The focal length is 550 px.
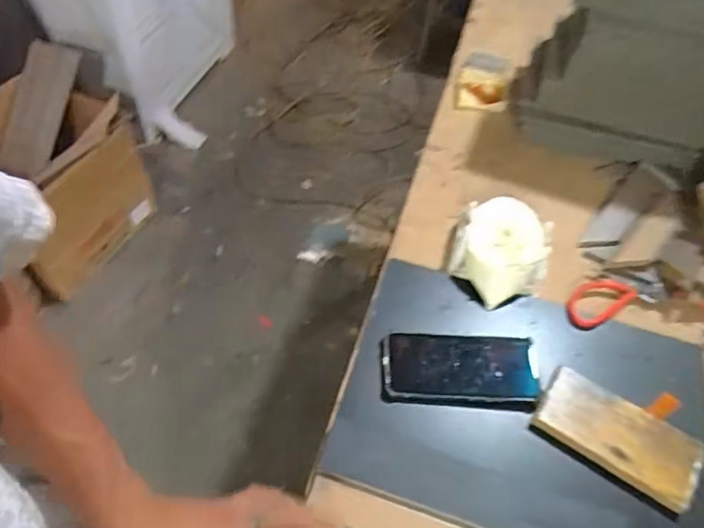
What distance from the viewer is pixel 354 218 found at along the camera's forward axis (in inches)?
71.00

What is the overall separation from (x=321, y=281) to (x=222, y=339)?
33.2cm

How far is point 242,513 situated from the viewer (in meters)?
0.427

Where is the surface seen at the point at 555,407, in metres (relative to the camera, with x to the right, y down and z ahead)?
(0.209, 0.148, 0.580)

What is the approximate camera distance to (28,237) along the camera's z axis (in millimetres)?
333

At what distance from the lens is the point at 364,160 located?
1903 millimetres

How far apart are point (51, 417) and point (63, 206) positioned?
111.4cm

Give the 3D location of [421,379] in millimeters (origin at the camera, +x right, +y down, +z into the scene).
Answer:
(74, 123, 591)

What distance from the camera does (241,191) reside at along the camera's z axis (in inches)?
74.64

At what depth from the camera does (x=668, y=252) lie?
2.305ft

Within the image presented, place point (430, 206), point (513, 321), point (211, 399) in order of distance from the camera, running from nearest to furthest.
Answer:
point (513, 321) → point (430, 206) → point (211, 399)

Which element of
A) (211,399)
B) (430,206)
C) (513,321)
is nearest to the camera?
(513,321)

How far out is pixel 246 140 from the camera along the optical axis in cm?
195.8

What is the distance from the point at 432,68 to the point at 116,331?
4.769 feet

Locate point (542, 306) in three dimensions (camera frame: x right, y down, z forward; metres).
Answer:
(0.227, 0.051, 0.671)

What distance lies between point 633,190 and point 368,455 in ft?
1.805

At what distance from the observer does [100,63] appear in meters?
1.742

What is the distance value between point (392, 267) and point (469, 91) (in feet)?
1.304

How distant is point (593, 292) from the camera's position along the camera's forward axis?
2.247 ft

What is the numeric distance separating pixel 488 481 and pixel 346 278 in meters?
1.125

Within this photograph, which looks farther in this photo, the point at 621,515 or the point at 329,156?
the point at 329,156

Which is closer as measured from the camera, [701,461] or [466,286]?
[701,461]

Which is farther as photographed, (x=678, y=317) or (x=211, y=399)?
(x=211, y=399)
